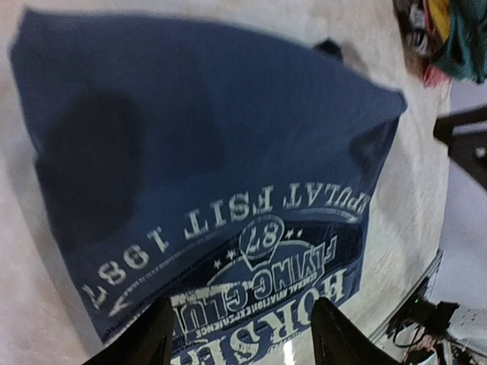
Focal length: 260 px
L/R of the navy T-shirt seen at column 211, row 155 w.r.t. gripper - Left.
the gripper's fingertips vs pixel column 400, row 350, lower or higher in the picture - Higher.
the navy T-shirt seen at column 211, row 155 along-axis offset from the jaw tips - 7.1 cm.
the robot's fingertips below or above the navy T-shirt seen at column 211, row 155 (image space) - Below.
